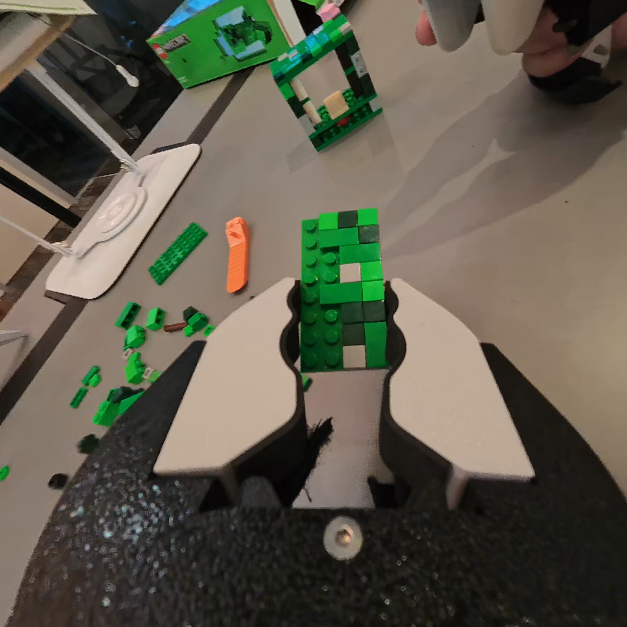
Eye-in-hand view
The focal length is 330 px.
Tell me the distance between the table at x=544, y=295 and the plate assembly at x=342, y=287. Tell me briefly.
Answer:
Around 3.7 inches, point to point.
Tell me the distance between pixel x=478, y=168 and pixel x=403, y=310. Tell me briefly.
Answer:
Around 5.7 inches, point to point.
Tell me the distance between pixel x=65, y=579 and pixel x=64, y=125. Tell me briefly.
Answer:
Around 167.6 inches, point to point.
Tell me the distance between pixel x=584, y=191 and pixel x=363, y=447. Tell me briefly.
Answer:
Around 6.5 inches, point to point.
Find the depth of the table at x=544, y=295. Tell me briefly.
Answer:
Close to 5.6 inches.
Can you tell me whether pixel x=64, y=125 or the plate assembly at x=342, y=287 is closer to the camera? Tell me briefly.
Answer:
Closer: the plate assembly at x=342, y=287
